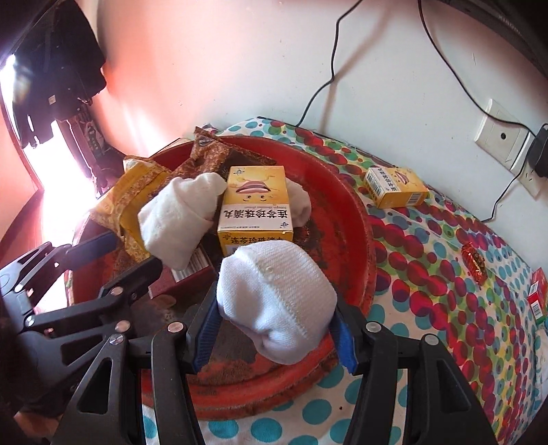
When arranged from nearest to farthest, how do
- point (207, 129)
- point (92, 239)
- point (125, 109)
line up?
point (92, 239)
point (207, 129)
point (125, 109)

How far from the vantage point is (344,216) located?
0.221 m

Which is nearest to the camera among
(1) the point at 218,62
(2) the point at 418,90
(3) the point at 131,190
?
(3) the point at 131,190

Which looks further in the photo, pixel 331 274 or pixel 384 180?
pixel 384 180

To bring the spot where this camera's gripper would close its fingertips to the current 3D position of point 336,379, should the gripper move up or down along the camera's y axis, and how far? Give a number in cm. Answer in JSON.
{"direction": "down", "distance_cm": 8.5}

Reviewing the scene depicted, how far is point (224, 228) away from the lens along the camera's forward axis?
0.459 ft

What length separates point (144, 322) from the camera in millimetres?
161

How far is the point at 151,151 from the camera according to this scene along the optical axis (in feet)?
2.933

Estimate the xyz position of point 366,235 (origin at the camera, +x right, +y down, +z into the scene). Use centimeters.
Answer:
(8.4, 0.3, 17.9)

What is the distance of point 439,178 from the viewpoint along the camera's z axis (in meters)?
0.274

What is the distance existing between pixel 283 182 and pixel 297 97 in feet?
0.900

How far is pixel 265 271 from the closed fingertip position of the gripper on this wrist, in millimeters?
46

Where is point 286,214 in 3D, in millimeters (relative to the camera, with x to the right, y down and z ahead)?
(9, -13, 150)

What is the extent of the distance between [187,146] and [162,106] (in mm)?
546

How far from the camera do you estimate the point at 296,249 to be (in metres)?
0.096

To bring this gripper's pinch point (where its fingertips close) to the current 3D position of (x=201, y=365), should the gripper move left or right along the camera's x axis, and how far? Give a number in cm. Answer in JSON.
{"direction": "left", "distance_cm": 2.9}

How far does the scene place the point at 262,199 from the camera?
159 millimetres

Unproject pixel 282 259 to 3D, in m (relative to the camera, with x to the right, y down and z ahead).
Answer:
(0.004, 0.012, 0.092)

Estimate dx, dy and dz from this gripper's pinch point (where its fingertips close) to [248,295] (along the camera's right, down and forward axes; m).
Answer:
(-0.012, -0.010, -0.042)

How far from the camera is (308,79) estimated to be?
30.3 cm

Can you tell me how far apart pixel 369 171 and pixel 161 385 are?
0.975ft

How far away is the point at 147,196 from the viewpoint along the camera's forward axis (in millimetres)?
187

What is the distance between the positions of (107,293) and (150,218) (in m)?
0.071

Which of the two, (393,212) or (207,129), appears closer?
(393,212)

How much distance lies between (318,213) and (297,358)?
181 millimetres

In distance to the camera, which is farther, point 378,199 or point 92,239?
point 378,199

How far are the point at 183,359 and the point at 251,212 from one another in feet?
0.358
